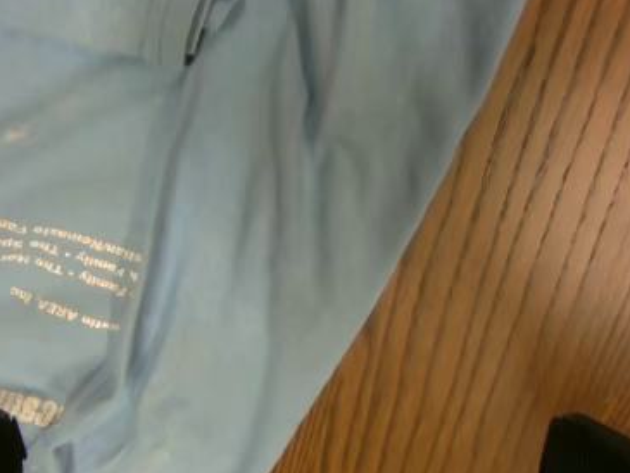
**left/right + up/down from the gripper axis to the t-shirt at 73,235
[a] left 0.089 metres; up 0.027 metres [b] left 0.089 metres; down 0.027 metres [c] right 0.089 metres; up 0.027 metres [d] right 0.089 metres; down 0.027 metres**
[b]

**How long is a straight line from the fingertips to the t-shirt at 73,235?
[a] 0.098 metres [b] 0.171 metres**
[b]

